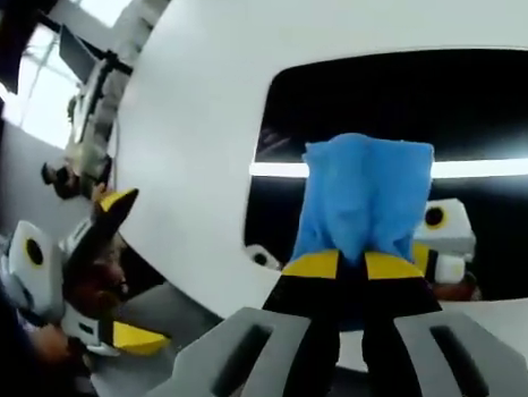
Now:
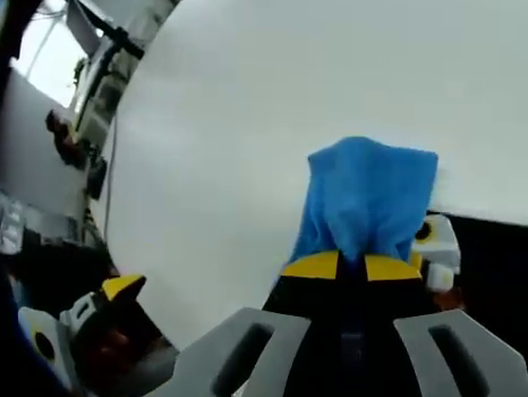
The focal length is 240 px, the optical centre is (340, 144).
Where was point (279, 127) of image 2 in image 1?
[240, 59]
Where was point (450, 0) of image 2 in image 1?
out of view
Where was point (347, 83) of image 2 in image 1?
[282, 19]
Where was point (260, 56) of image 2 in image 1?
[226, 26]
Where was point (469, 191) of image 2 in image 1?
[365, 48]
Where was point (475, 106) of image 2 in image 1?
[366, 3]
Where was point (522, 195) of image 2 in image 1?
[411, 41]
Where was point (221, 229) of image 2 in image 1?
[202, 141]
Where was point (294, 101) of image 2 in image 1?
[249, 41]
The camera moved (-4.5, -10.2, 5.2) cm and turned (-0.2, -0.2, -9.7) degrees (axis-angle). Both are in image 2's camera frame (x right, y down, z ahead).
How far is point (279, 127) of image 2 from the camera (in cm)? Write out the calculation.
Same point in image 1: (240, 59)
Lens distortion: too large to triangulate
Estimated depth ~ 19.2 cm
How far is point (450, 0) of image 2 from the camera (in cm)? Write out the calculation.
Same point in image 1: out of view, so can't triangulate
Estimated depth ~ 18.4 cm
